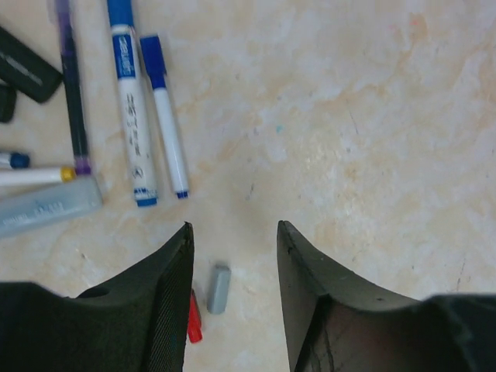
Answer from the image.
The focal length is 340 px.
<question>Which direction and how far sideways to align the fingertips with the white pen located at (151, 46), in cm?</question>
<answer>left by 5.4 centimeters</answer>
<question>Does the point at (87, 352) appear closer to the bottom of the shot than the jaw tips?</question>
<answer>yes</answer>
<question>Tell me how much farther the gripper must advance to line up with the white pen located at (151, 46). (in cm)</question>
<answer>about 11.8 centimeters</answer>
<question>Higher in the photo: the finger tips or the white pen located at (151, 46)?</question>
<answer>the white pen located at (151, 46)</answer>
